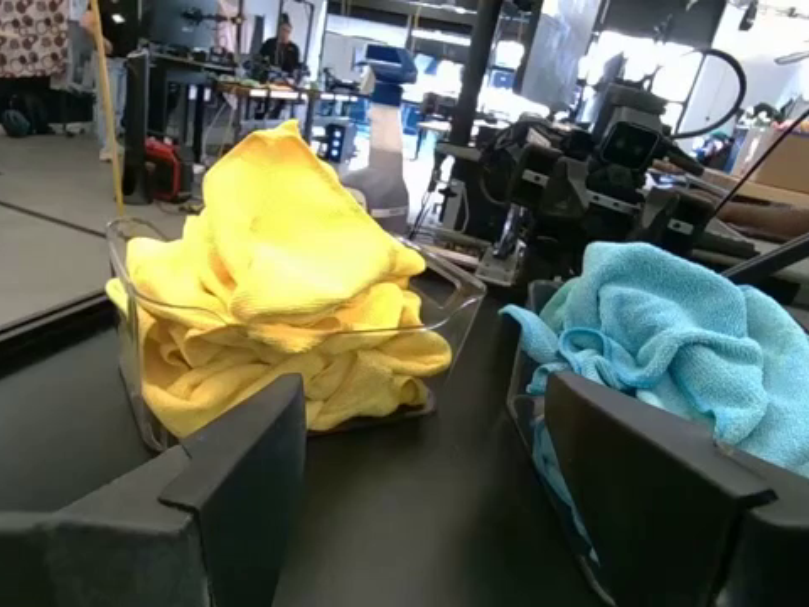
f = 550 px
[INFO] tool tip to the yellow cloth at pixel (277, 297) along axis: 183 mm
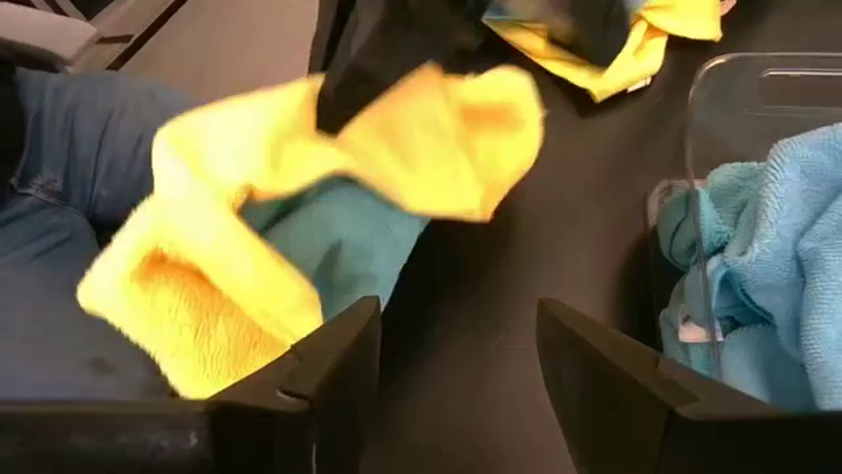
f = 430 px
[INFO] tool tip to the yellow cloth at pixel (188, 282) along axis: 55 mm
